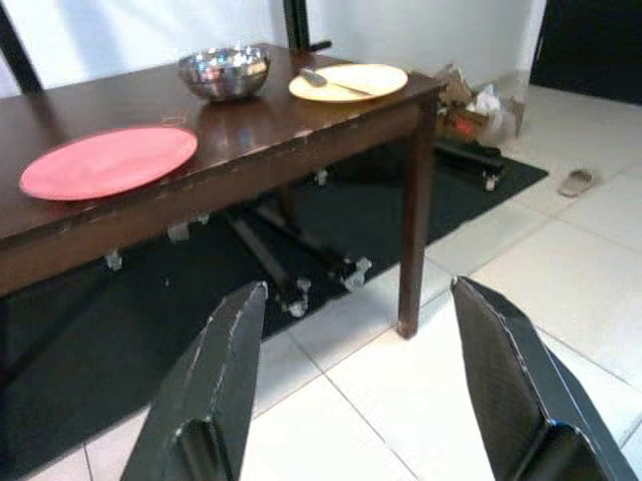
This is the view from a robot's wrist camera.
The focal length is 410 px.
<question>Estimate how far from the lens point (496, 171) is.</question>
<answer>149.5 centimetres from the camera.</answer>
<question>How far away from the viewer does point (583, 347) sit?</question>
<answer>About 95.8 centimetres from the camera.</answer>
<question>I'd like to know which is nearer the camera: point (425, 171) or point (289, 348).</question>
<answer>Point (425, 171) is nearer.</answer>
